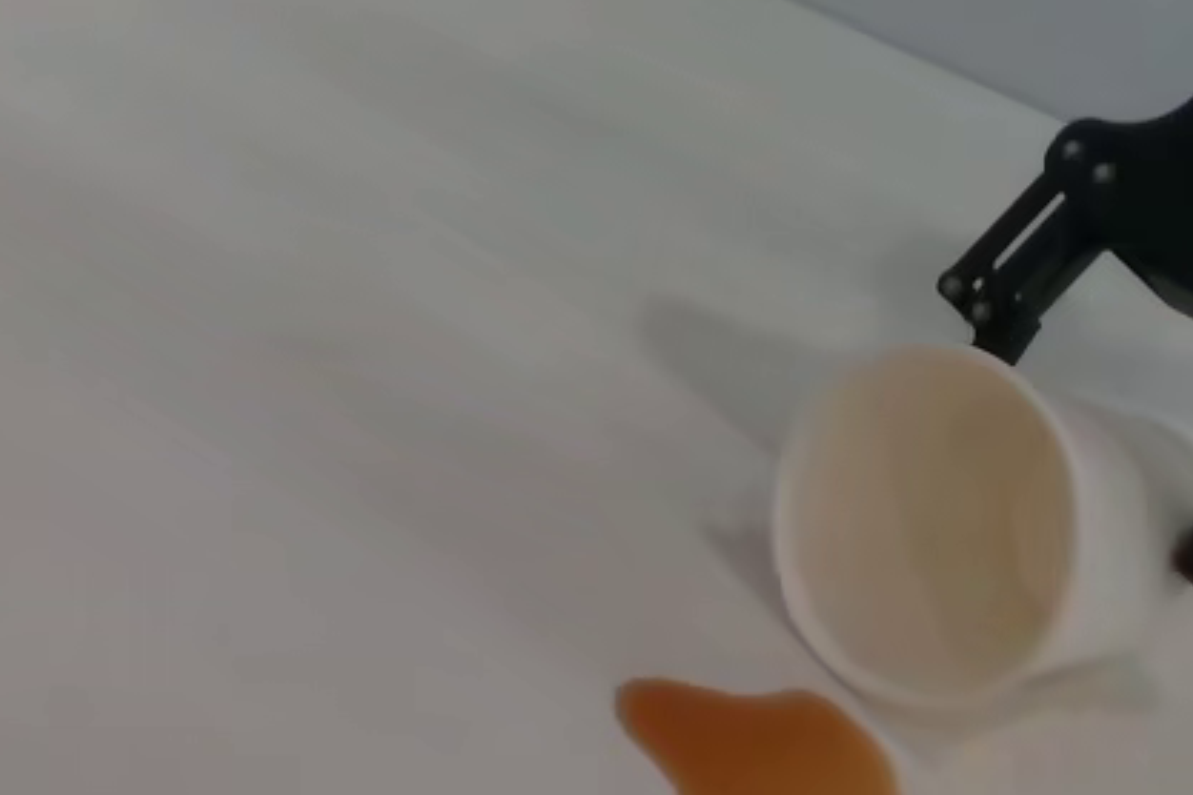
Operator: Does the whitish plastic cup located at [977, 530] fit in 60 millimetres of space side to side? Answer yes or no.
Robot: No
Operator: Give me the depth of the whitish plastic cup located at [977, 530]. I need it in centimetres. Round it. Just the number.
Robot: 37
